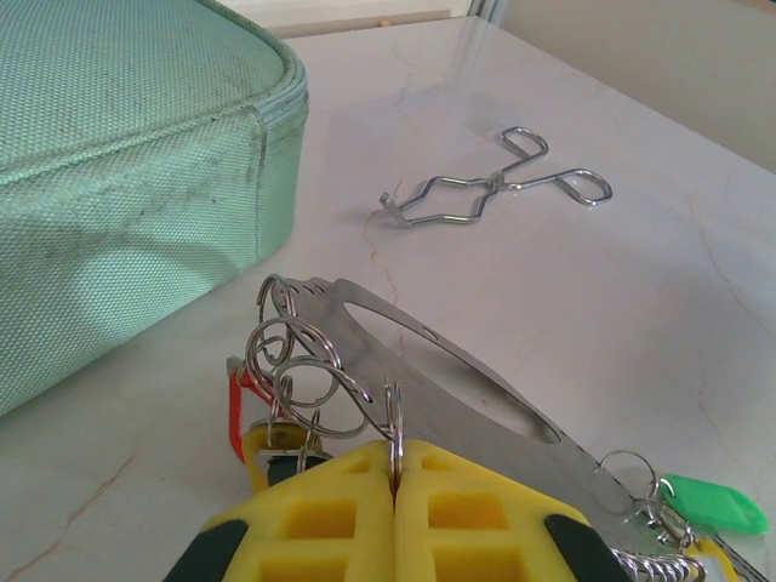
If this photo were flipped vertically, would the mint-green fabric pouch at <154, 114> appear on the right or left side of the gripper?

Left.

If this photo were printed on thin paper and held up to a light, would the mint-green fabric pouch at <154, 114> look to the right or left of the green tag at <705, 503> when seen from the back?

Right.

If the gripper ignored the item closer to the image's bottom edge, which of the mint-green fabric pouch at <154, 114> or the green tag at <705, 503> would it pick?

The mint-green fabric pouch.

